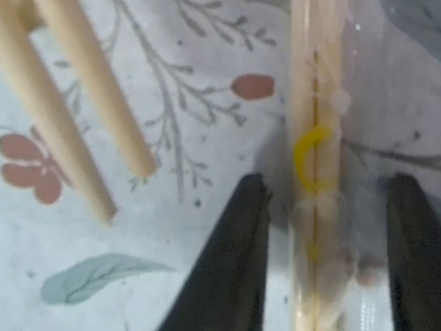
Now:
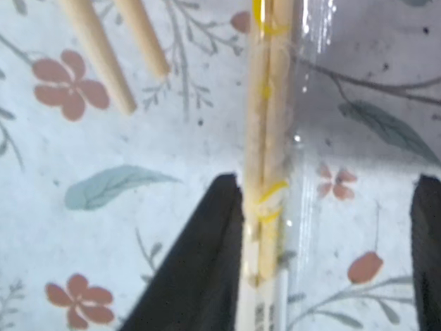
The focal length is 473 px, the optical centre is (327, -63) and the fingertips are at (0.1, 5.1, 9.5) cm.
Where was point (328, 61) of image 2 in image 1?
[348, 130]
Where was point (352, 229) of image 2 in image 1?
[378, 322]
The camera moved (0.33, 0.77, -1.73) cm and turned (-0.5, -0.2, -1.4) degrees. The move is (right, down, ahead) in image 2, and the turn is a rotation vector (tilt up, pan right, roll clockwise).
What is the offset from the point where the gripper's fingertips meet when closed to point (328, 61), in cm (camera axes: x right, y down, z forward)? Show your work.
In image 1: (348, 130)
Lens distortion: small
With the camera's turn undone = (348, 130) rotated by (0.5, 0.2, 1.4) degrees = (345, 126)
Shift in y = 126 − 61 = 65 px
Pixels from centre = 126 − (-63) = 189 px
Depth = (focal length × move down − pixels from centre × move ahead) / shift = (473 × 0.77 − 189 × (-1.73)) / 65 = (364.21 − (-326.97)) / 65 = 691.18 / 65 = 10.6 cm
Right of the camera ≈ 0.0 cm
Down from the camera ≈ 2.6 cm
Offset = (right, down, depth) − fingertips = (0.0, 2.6, 10.6) − (0.1, 5.1, 9.5) = (-0.1, -2.5, 1.1) cm
Between the fingers? no
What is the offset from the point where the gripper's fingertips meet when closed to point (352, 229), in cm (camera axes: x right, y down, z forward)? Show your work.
In image 1: (378, 322)
Lens distortion: small
With the camera's turn undone = (378, 322) rotated by (0.5, 0.2, 1.4) degrees = (370, 316)
Shift in y = 316 − 229 = 87 px
Pixels from centre = 316 − (-63) = 379 px
Depth = (focal length × move down − pixels from centre × move ahead) / shift = (473 × 0.77 − 379 × (-1.73)) / 87 = (364.21 − (-655.67)) / 87 = 1019.88 / 87 = 11.7 cm
Right of the camera ≈ 0.6 cm
Down from the camera ≈ 6.8 cm
Offset = (right, down, depth) − fingertips = (0.6, 6.8, 11.7) − (0.1, 5.1, 9.5) = (0.5, 1.7, 2.2) cm
Between the fingers? no
